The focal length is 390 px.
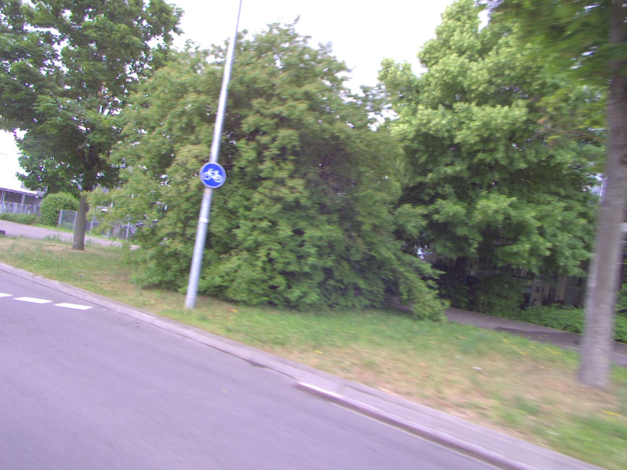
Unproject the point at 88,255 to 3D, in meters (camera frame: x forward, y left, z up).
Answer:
(11.71, 6.69, -0.61)

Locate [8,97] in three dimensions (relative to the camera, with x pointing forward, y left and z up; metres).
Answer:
(9.93, 7.58, 3.27)

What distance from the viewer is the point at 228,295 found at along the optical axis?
759 cm

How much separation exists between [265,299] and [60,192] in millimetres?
34140

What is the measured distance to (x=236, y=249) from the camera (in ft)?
26.5

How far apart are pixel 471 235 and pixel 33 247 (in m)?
13.1

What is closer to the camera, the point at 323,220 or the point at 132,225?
the point at 323,220

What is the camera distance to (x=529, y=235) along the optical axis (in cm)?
1114

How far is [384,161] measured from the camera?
8295 mm

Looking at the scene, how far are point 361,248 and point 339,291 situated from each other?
46.5 inches

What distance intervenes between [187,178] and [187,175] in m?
0.79

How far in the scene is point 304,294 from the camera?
7.39 meters

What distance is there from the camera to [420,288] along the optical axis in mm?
9066

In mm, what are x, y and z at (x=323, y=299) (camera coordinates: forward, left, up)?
(8556, -220, -1391)

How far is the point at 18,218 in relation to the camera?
3379 cm

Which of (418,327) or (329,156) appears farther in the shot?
(329,156)

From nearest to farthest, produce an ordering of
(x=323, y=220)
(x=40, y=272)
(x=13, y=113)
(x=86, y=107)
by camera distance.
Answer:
(x=323, y=220) → (x=40, y=272) → (x=86, y=107) → (x=13, y=113)

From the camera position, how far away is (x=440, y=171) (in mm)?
11774

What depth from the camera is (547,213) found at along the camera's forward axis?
10992mm

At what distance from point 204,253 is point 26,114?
799 centimetres

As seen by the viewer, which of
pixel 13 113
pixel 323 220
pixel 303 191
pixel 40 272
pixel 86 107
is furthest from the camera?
pixel 13 113

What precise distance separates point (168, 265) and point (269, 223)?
2.51m

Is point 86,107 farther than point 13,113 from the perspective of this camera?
No
